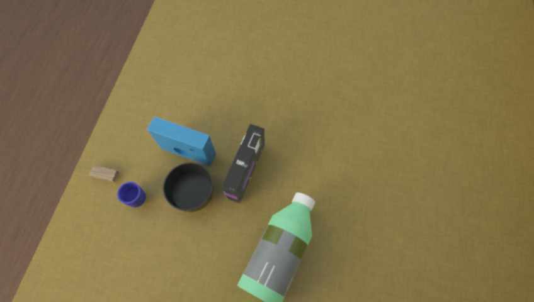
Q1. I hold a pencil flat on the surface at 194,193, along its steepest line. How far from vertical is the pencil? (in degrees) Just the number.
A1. 90

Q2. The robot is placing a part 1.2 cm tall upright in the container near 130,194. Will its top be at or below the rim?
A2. Yes

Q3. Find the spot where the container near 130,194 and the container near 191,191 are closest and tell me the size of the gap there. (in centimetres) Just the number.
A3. 3.3

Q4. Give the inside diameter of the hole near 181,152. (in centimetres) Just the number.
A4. 2.6

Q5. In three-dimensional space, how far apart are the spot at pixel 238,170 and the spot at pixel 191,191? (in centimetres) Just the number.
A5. 9.8

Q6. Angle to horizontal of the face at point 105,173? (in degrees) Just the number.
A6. 0

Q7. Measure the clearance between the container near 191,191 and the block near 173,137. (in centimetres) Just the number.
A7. 1.1

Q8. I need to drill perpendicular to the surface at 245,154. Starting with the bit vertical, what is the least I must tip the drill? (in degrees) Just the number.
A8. 0

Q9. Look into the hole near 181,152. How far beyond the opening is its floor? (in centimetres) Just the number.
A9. 0.6

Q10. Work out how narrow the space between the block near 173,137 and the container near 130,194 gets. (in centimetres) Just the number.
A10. 6.9

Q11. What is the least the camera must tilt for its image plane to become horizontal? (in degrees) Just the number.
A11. 23

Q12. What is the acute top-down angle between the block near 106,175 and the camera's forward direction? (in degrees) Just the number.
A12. 76

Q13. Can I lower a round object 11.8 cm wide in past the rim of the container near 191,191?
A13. No

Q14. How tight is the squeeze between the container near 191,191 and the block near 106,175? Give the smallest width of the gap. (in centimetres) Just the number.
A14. 8.7

